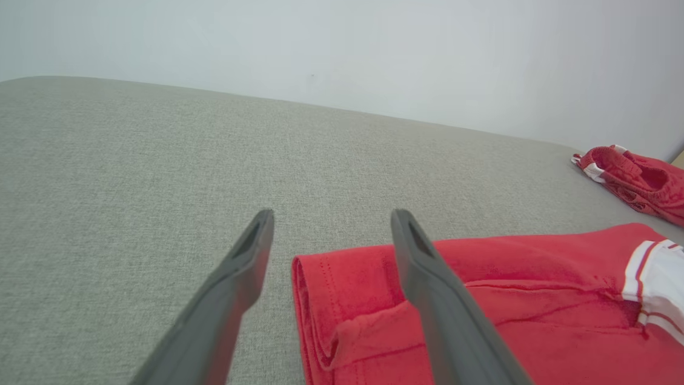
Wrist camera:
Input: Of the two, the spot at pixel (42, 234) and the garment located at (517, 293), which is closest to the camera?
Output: The spot at pixel (42, 234)
